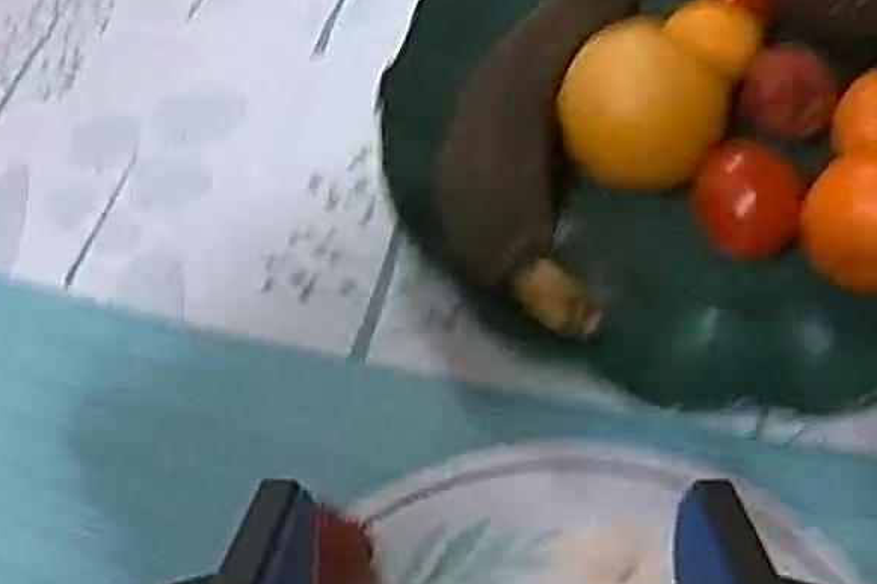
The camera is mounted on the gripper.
1. For the longest reach from an image edge to the green dish seen at 696,329, should the arm enter from the right or left edge?
1) right
2) left
2
2. To shove the green dish seen at 696,329 toward the middle of the image, which side of it do you press on, left or right?
1) right
2) left
1
3. For the larger red tomato seen at 746,193 to come early in a sideways sweep across the picture, which side should the sweep start on, left or right?
1) left
2) right
2
